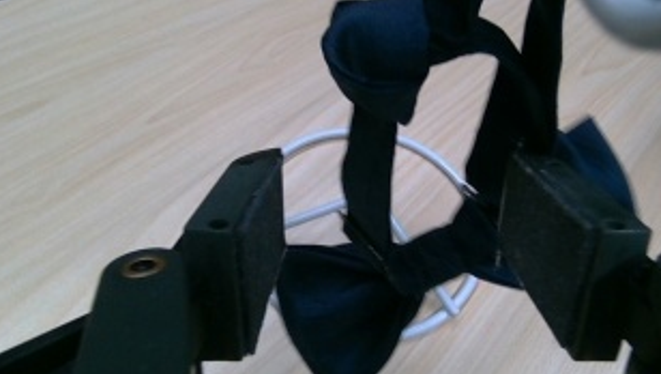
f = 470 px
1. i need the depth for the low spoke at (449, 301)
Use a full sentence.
The estimated depth of the low spoke at (449, 301) from the camera is 23 centimetres.
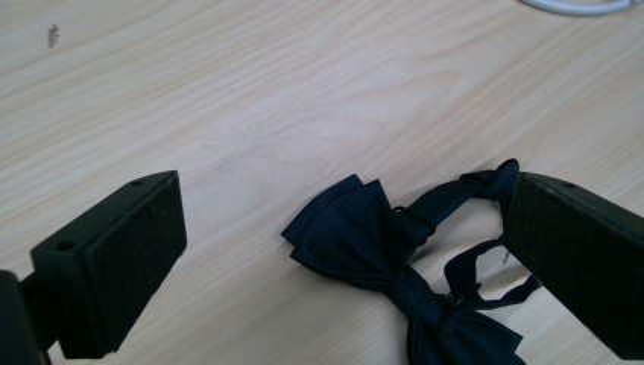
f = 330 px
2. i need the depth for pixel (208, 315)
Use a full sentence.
The estimated depth of pixel (208, 315) from the camera is 15 centimetres.
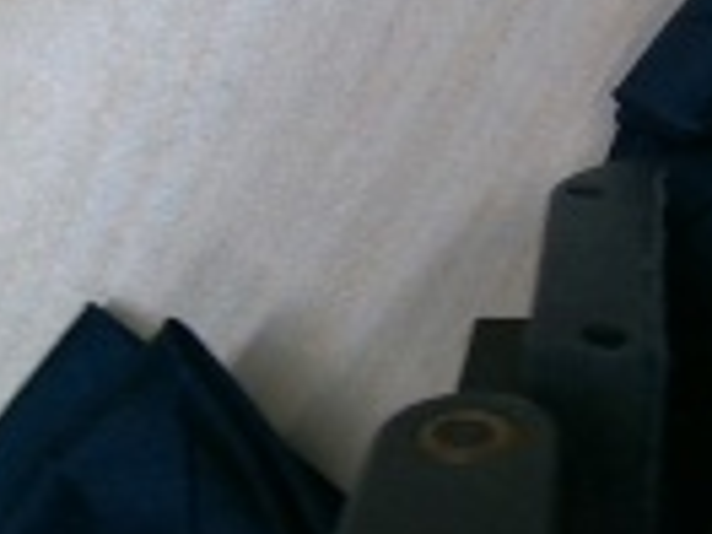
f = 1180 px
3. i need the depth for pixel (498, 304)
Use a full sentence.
The estimated depth of pixel (498, 304) from the camera is 11 centimetres.
